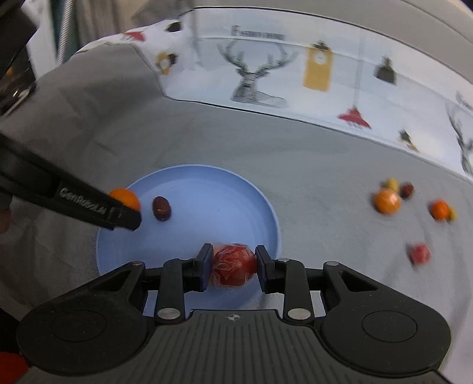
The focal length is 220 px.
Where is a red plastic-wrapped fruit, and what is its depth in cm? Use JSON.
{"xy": [233, 266], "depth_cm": 12.0}
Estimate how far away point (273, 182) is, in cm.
30.0
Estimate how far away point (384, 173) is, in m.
0.315
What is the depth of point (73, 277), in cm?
19.2
